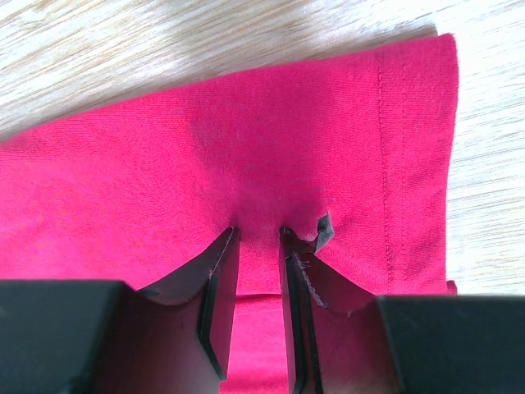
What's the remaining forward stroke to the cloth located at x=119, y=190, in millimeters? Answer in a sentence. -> Measured along the approach axis, the fingertips are short of the cloth located at x=119, y=190 by 11mm.
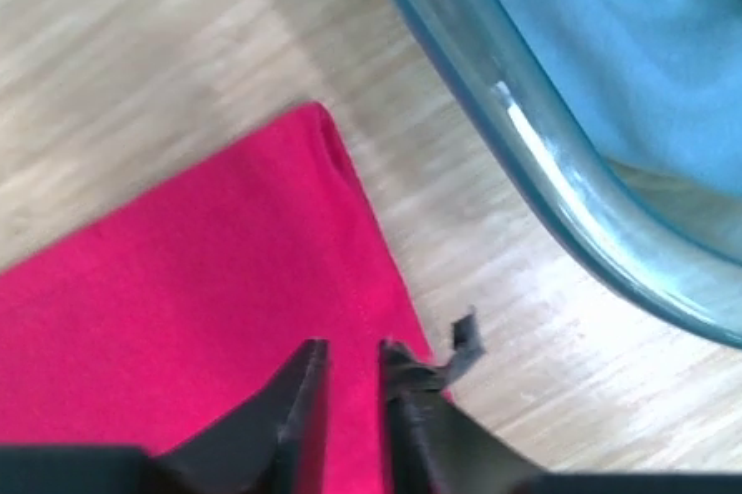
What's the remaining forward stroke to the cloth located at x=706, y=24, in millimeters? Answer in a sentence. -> Measured along the approach axis, the fingertips are short of the cloth located at x=706, y=24 by 62mm.
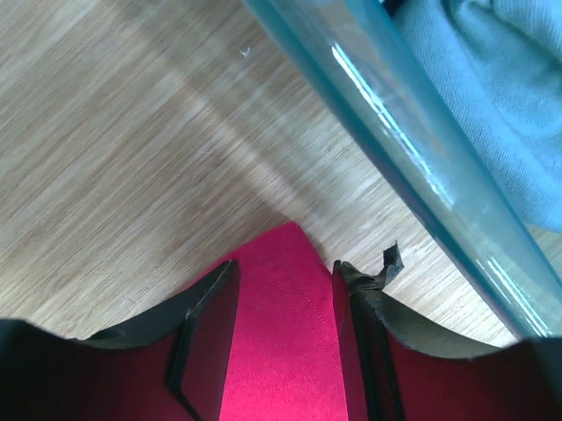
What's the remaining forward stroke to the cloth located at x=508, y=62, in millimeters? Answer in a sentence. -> Measured along the approach axis, the fingertips are short of the cloth located at x=508, y=62 by 18mm.
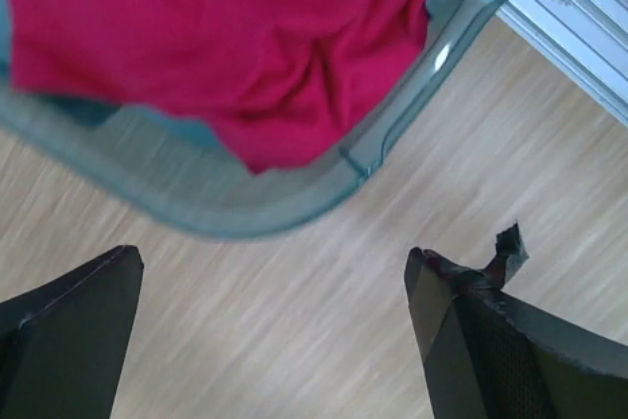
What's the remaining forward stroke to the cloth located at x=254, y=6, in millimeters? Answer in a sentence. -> Measured along the approach axis, the fingertips are short of the cloth located at x=254, y=6 by 104mm.
